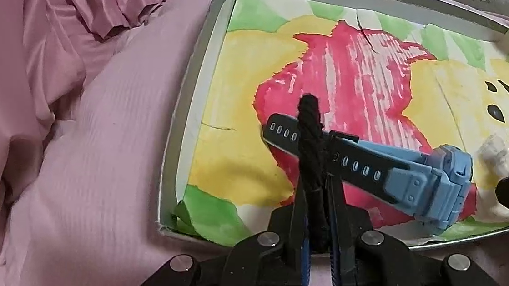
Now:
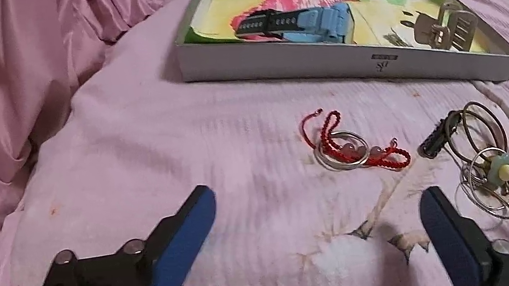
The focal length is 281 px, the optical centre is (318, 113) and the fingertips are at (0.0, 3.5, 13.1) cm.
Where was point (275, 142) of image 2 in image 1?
out of view
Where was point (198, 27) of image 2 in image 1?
[199, 115]
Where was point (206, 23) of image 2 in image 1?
[213, 101]
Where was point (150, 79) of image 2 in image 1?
[129, 236]
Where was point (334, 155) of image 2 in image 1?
out of view
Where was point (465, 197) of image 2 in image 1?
out of view
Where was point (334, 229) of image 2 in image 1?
out of view
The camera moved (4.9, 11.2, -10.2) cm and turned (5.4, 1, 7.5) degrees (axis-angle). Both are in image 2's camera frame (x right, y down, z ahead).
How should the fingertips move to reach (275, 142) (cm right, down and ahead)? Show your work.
Match in image 1: out of view, so can't triangulate
Estimated depth ≈ 16.5 cm
Right of the camera = (x - centre x) · depth / focal length = (275 - 318) · 16.5 / 281 = -2.5 cm
Down from the camera = (y - centre y) · depth / focal length = (142 - 113) · 16.5 / 281 = 1.7 cm
Offset = (right, down, depth) - fingertips = (-2.5, 1.7, 16.5) - (0.0, 3.5, 13.1) = (-2.5, -1.8, 3.4) cm
Between the fingers? no
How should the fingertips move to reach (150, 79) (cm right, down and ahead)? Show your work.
Match in image 1: (129, 236)
Lens distortion: too large to triangulate
Estimated depth ≈ 20.3 cm
Right of the camera ≈ -14.0 cm
Down from the camera ≈ -2.8 cm
Offset = (right, down, depth) - fingertips = (-14.0, -2.8, 20.3) - (0.0, 3.5, 13.1) = (-14.0, -6.3, 7.2) cm
Between the fingers? no
